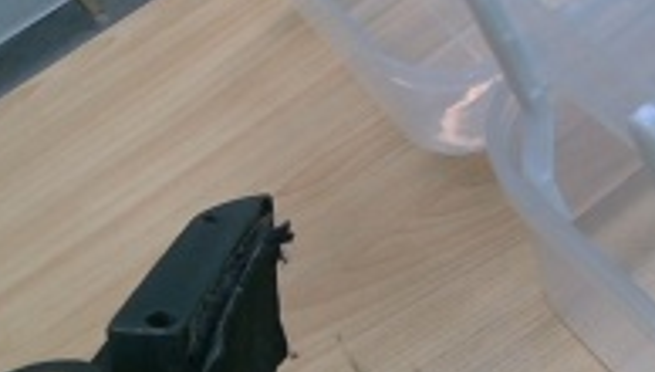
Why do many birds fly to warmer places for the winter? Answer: They migrate mainly because food becomes scarce where it gets cold.
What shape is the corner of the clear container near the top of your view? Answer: Rounded
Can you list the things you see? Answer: I see clear plastic containers, a wood-grain surface and a black gripper finger with a frayed edge.
Estimate the distance between the camera and the bin @ (x=562, y=221). (Unit: centimetres) Just the number. Answer: 19.4
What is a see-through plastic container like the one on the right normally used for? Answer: Storing or holding things
